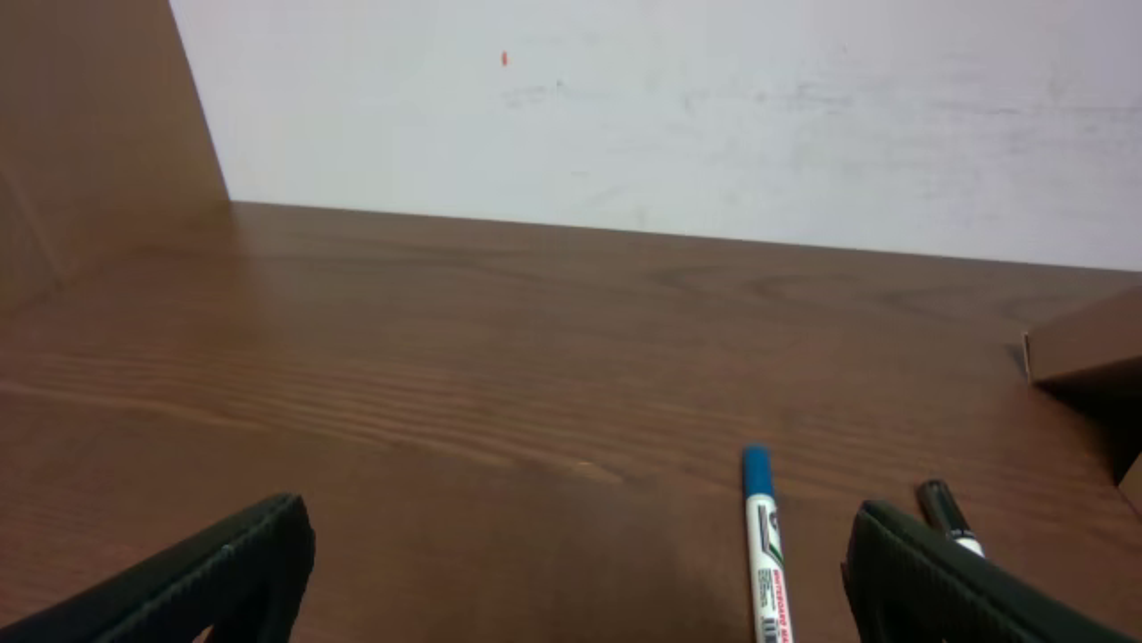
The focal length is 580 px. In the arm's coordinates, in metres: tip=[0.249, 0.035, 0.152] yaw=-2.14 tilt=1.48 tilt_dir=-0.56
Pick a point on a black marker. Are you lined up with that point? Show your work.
Black marker: at (934, 493)
Going straight down, the gripper lands: below the picture
Gap right in the picture ≈ 0.190 m
Gap up in the picture ≈ 0.150 m
Picture right, in the arm's axes = (cos(yaw), sin(yaw)) = (cos(-2.14), sin(-2.14)) = (-0.539, -0.842)
Picture up, in the arm's axes = (-sin(yaw), cos(yaw)) = (0.842, -0.539)
Move = gap right * picture right + gap up * picture up = 0.190 * (-0.539, -0.842) + 0.150 * (0.842, -0.539) = (0.024, -0.241) m
Target = tip + move = (0.249, 0.035) + (0.024, -0.241) = (0.273, -0.206) m
Distance to move = sqrt(0.024^2 + (-0.241)^2) = 0.242 m
Lined up (within 0.02 m)? 0.242 >= 0.02, so no
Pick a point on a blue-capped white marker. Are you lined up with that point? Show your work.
Blue-capped white marker: at (768, 561)
Going straight down, the gripper lands: below the picture
Gap right in the picture ≈ 0.089 m
Gap up in the picture ≈ 0.104 m
Picture right, in the arm's axes = (cos(yaw), sin(yaw)) = (cos(-2.14), sin(-2.14)) = (-0.539, -0.842)
Picture up, in the arm's axes = (-sin(yaw), cos(yaw)) = (0.842, -0.539)
Move = gap right * picture right + gap up * picture up = 0.089 * (-0.539, -0.842) + 0.104 * (0.842, -0.539) = (0.040, -0.131) m
Target = tip + move = (0.249, 0.035) + (0.040, -0.131) = (0.289, -0.096) m
Distance to move = sqrt(0.040^2 + (-0.131)^2) = 0.137 m
Lined up (within 0.02 m)? 0.137 >= 0.02, so no
